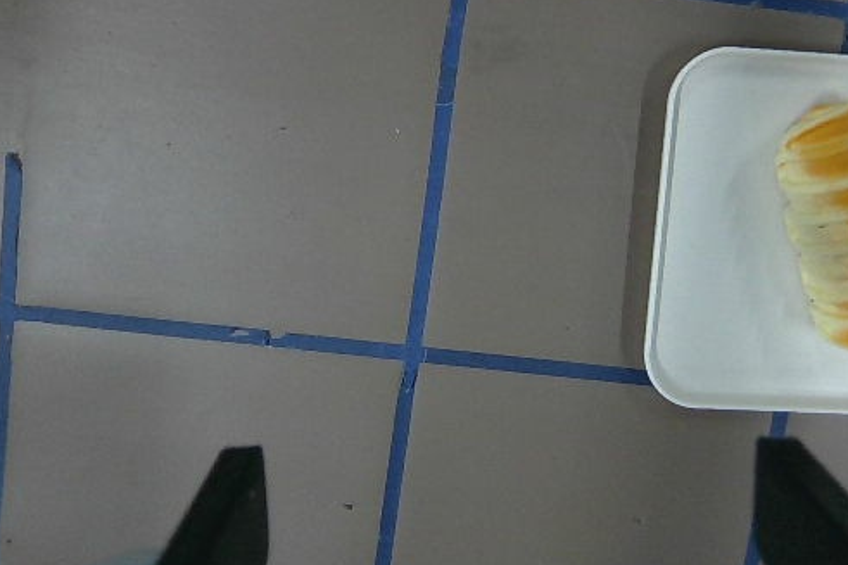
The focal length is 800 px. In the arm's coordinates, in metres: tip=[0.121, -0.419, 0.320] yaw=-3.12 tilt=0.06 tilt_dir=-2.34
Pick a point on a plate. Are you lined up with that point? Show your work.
Plate: pixel (731, 337)
Where the gripper would land: (442, 230)
Offset right in the picture ≈ 0.177 m
Offset up in the picture ≈ -0.073 m
Picture right, in the arm's axes = (cos(yaw), sin(yaw)) = (cos(-3.12), sin(-3.12)) = (-1.000, -0.022)
Picture up, in the arm's axes = (-sin(yaw), cos(yaw)) = (0.022, -1.000)
Move = offset right * picture right + offset up * picture up = 0.177 * (-1.000, -0.022) + (-0.073) * (0.022, -1.000) = (-0.179, 0.069) m
Target = tip + move = (0.121, -0.419) + (-0.179, 0.069) = (-0.058, -0.350) m
Distance to move = sqrt((-0.179)^2 + 0.069^2) = 0.192 m
Lined up (within 0.02 m)? 0.192 >= 0.02, so no
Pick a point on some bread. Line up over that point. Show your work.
Bread: pixel (847, 216)
Where the gripper would land: (442, 230)
Offset right in the picture ≈ 0.227 m
Offset up in the picture ≈ 0.006 m
Picture right, in the arm's axes = (cos(yaw), sin(yaw)) = (cos(-3.12), sin(-3.12)) = (-1.000, -0.022)
Picture up, in the arm's axes = (-sin(yaw), cos(yaw)) = (0.022, -1.000)
Move = offset right * picture right + offset up * picture up = 0.227 * (-1.000, -0.022) + 0.006 * (0.022, -1.000) = (-0.227, -0.011) m
Target = tip + move = (0.121, -0.419) + (-0.227, -0.011) = (-0.106, -0.430) m
Distance to move = sqrt((-0.227)^2 + (-0.011)^2) = 0.227 m
Lined up already (within 0.02 m)? 0.227 >= 0.02, so no
